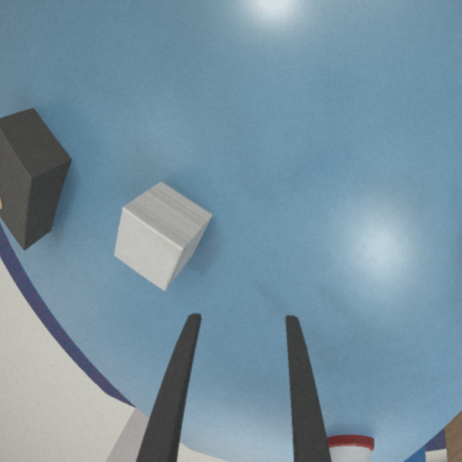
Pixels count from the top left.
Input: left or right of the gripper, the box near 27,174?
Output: Left.
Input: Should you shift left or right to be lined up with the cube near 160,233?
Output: Left.
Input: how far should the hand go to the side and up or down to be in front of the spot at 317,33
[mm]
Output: Right 37 millimetres, up 130 millimetres.
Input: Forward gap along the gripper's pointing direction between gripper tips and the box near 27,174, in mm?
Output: 58 millimetres.
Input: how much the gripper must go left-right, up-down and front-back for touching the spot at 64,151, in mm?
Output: Left 161 millimetres, up 68 millimetres, forward 101 millimetres.
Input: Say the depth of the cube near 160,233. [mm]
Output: 136 millimetres.
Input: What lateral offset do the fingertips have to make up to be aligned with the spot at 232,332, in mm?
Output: Left 20 millimetres.
